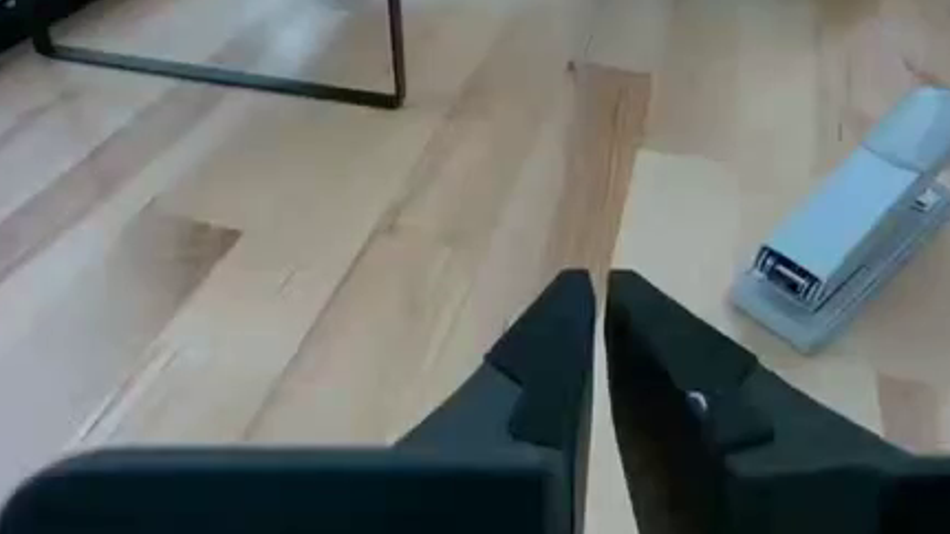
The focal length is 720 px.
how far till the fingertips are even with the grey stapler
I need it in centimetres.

Roughly 13.3 cm.

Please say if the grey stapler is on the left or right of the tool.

Right.

